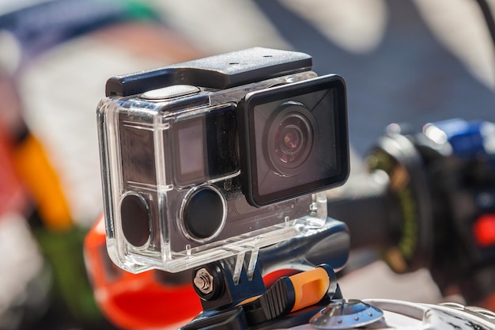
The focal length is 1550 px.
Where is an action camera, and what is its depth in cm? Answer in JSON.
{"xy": [218, 157], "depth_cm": 48.1}
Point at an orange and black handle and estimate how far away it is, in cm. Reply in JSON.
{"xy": [292, 294], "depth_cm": 48.5}
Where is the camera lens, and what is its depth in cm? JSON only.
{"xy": [289, 138], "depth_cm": 49.5}
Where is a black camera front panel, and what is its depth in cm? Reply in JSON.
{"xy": [293, 139], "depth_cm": 49.6}
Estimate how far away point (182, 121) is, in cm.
46.9
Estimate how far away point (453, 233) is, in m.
0.72
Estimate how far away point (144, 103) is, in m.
0.47
